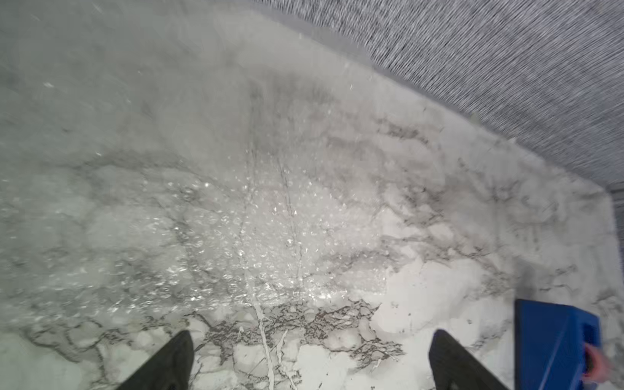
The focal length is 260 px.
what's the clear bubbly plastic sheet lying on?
It's lying on a white and grey marble-patterned surface.

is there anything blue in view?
Yes, at the right edge

Please tell me the depth of the surface at x=26, y=252 as seen from the camera. Report lengths in metres. Format: JSON
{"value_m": 0.164}

Now determine: the bubble wrap at x=250, y=222 or the surface at x=595, y=69, which is farther from the camera? Format: JSON
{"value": "surface at x=595, y=69"}

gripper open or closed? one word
Open

